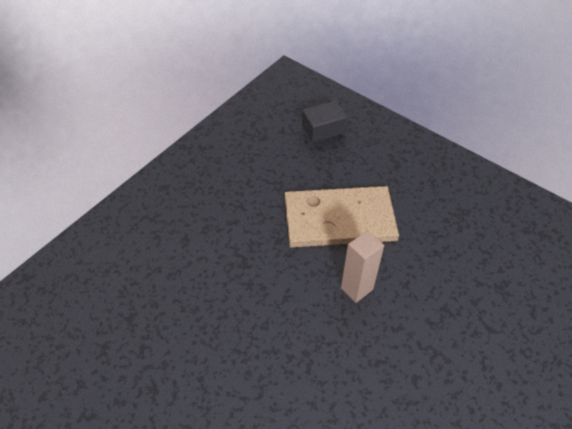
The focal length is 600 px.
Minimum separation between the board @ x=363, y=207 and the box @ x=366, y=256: 44 mm
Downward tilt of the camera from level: 53 deg
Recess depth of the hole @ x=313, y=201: 8 mm
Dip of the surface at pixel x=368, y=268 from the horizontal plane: 90 deg
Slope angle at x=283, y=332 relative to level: 0 deg
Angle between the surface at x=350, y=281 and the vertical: 0 deg
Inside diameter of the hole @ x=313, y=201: 17 mm
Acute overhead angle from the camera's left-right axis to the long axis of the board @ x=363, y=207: 4 deg
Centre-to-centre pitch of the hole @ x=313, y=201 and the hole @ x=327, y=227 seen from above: 42 mm
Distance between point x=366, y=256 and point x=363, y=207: 144 mm
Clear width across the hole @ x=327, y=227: 19 mm
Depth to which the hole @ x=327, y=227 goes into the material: 4 mm
